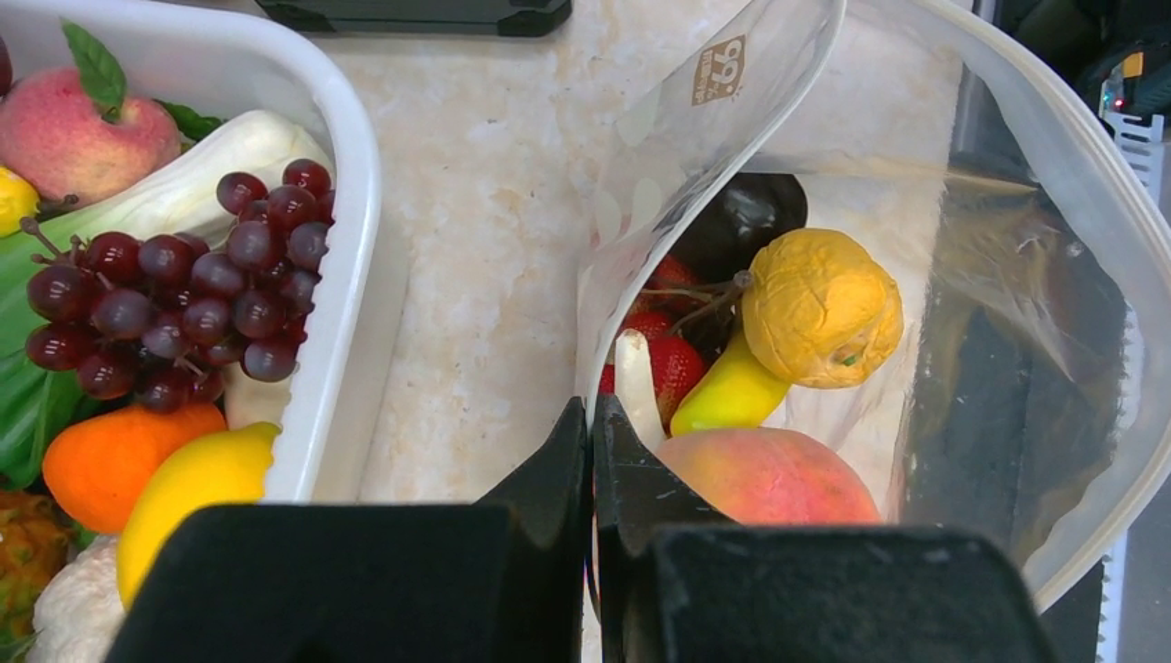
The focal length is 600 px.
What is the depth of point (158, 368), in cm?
26.1
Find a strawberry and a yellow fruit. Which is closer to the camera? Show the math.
Strawberry: at (677, 362), depth ≈ 25.8 cm
Yellow fruit: at (823, 304), depth ≈ 21.9 cm
Comparison: 21.9 < 25.8
Closer: yellow fruit
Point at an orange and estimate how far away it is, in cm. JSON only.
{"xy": [108, 452], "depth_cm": 26.1}
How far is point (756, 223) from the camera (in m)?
0.263
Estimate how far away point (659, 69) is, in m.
0.407
